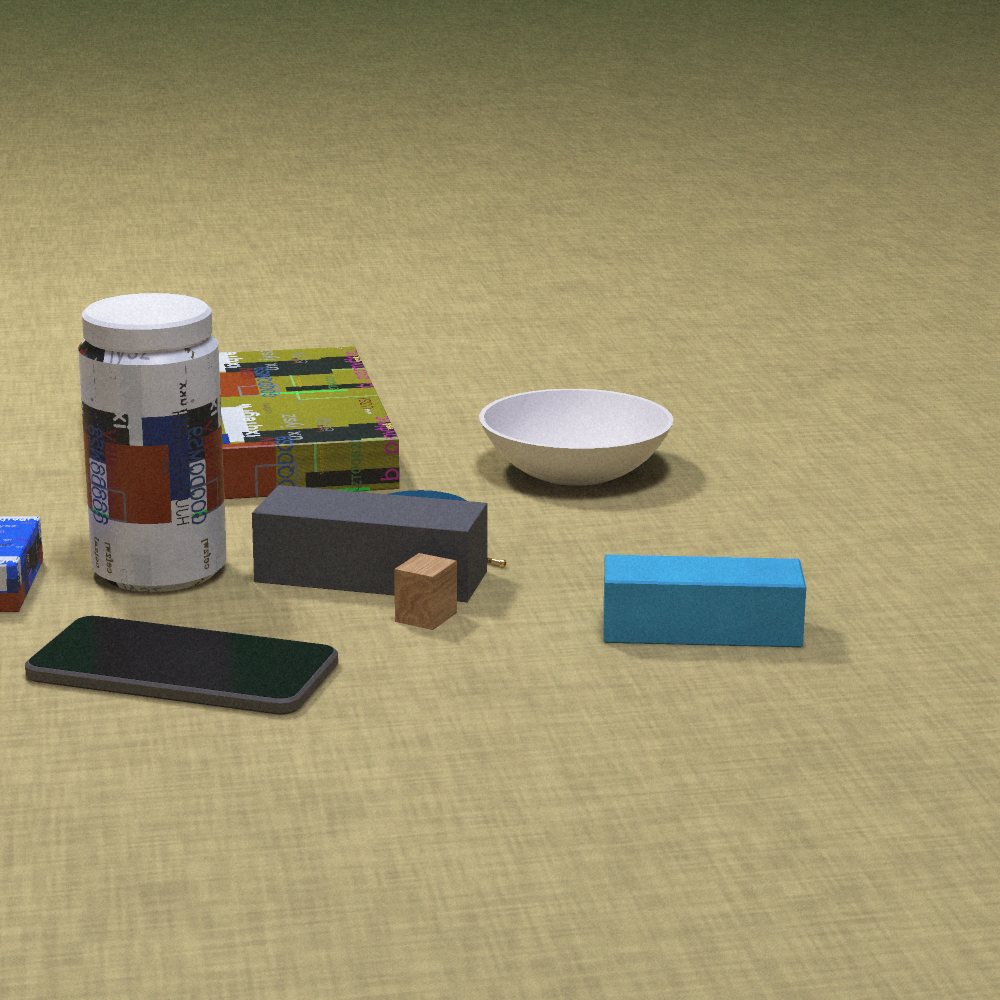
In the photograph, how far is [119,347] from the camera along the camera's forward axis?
1.122 meters

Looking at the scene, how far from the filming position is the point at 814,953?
2.747 ft

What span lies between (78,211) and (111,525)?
936 millimetres

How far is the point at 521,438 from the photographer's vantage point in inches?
54.25

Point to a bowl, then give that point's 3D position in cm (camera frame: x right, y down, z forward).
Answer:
(575, 429), at (4.8, -4.5, 139.4)

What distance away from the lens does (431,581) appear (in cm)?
111.6

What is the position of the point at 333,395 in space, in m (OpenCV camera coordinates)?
(-0.106, -0.066, 1.392)

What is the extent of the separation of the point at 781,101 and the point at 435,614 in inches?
63.82

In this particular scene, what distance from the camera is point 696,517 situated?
128.2cm

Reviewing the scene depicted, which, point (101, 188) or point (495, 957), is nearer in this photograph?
point (495, 957)

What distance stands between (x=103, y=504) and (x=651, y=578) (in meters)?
0.292

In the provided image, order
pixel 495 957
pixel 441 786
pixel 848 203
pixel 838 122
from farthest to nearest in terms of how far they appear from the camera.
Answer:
pixel 838 122, pixel 848 203, pixel 441 786, pixel 495 957

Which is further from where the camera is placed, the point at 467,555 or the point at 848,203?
the point at 848,203

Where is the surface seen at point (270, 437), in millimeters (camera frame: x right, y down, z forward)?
(-137, -37, 1312)

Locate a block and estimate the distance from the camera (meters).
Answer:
[704,601], 1.100 meters

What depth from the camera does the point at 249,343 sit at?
1.620m

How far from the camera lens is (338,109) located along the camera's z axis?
2.540 m

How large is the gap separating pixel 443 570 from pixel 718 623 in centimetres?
14.3

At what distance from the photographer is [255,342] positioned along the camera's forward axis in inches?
63.89
